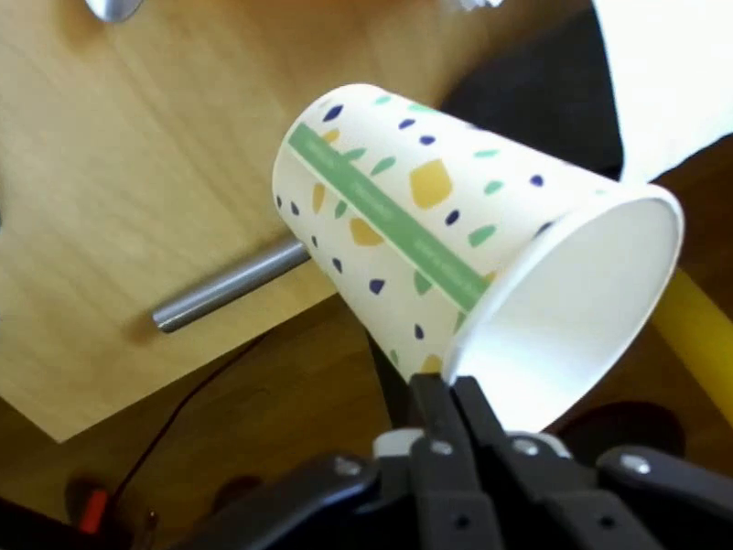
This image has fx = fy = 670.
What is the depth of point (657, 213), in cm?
17.2
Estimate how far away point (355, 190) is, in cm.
19.2
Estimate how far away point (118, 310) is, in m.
0.482
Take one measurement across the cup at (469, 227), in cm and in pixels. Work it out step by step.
True size ~ 6.8 cm
Opposite edges: (418, 372), (501, 137)
Size in pixels = sqrt((501 - 418)**2 + (372 - 137)**2) = 249 px
